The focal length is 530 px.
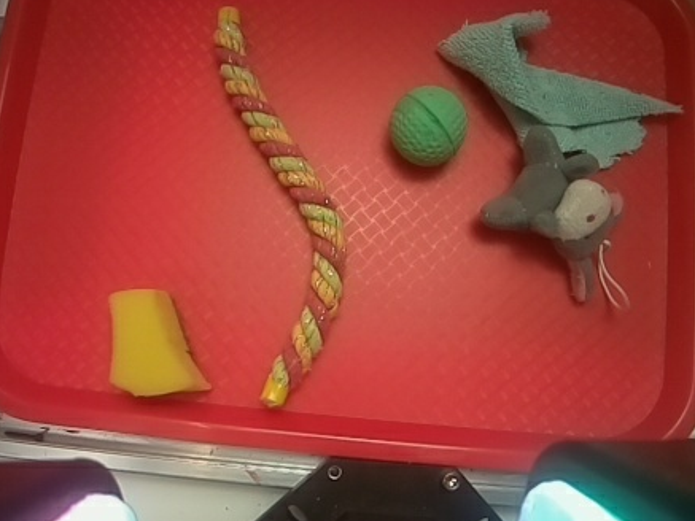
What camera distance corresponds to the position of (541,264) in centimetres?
29.1

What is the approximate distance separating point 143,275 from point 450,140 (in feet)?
0.583

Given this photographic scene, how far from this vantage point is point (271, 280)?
0.933 feet

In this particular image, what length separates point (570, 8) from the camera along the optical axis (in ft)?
1.046

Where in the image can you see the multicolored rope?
[307, 192]

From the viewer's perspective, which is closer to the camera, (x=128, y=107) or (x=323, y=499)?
(x=323, y=499)

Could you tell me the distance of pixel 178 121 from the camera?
0.297 meters

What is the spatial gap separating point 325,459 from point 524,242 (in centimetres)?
16.0

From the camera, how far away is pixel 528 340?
28.5 cm

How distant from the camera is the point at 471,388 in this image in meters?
0.280

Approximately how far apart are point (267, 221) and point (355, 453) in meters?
0.132

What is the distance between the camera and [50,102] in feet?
0.976

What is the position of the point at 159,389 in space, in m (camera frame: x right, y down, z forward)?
(-0.094, 0.065, 0.254)

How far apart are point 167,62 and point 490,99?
0.186 meters

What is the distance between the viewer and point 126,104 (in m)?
0.298

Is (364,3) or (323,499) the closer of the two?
(323,499)

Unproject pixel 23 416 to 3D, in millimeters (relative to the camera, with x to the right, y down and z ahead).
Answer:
(-175, 84, 263)
